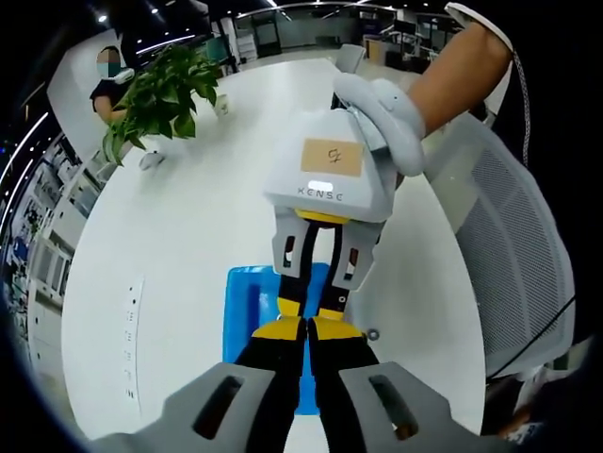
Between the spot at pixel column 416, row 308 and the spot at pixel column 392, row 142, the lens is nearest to the spot at pixel column 392, row 142.
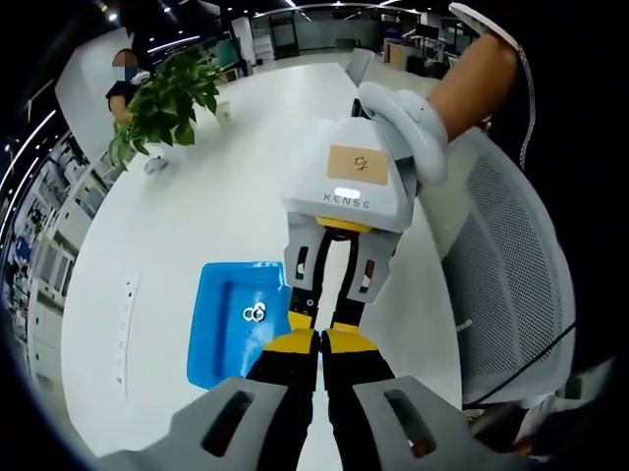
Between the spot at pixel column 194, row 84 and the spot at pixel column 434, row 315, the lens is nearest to the spot at pixel column 434, row 315.
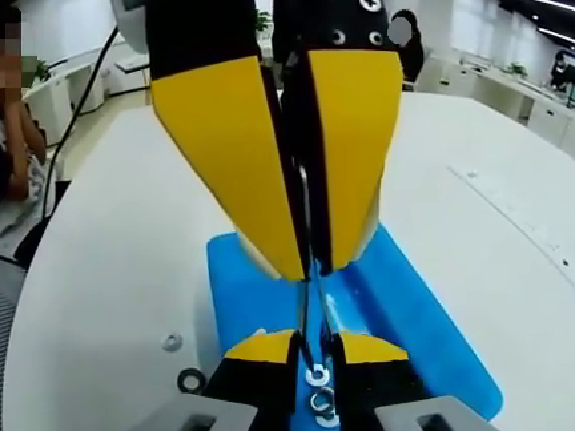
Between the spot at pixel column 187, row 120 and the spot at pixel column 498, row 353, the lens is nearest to the spot at pixel column 187, row 120.
